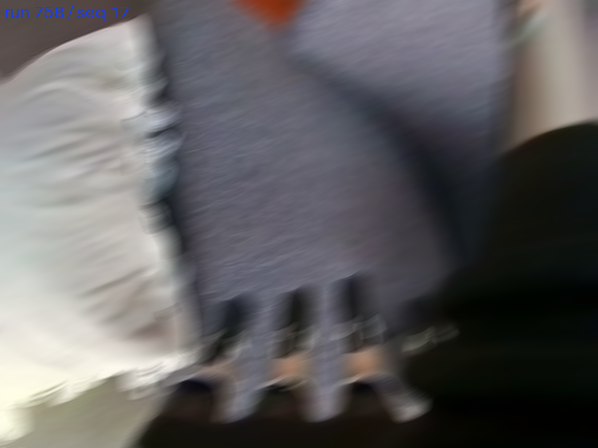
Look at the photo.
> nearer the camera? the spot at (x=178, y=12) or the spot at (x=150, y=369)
the spot at (x=150, y=369)
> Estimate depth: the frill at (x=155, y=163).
approximately 0.485 metres
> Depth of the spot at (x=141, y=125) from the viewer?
approximately 0.479 metres
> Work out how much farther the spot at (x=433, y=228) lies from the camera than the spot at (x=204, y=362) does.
approximately 0.662 metres
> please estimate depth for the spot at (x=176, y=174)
approximately 0.479 metres
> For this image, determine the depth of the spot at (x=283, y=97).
approximately 0.587 metres
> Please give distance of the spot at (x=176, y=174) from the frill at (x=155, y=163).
approximately 0.030 metres
